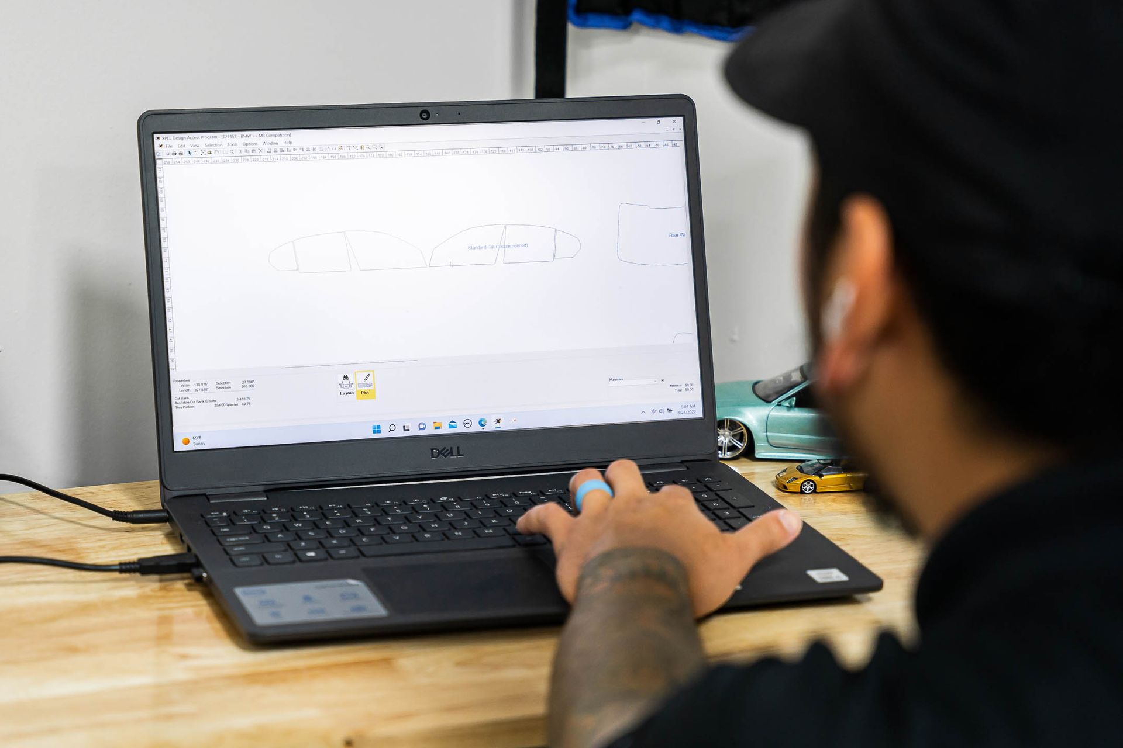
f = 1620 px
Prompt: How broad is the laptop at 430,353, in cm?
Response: 35.4 cm

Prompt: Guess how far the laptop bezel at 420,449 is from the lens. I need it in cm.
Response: 103.5 cm

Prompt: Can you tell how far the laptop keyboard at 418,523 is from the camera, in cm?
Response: 96.0 cm

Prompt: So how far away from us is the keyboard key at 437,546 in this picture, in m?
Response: 0.931 m

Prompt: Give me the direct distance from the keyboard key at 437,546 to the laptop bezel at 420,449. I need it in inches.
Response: 4.6 in

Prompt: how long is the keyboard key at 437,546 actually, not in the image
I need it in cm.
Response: 8.8 cm

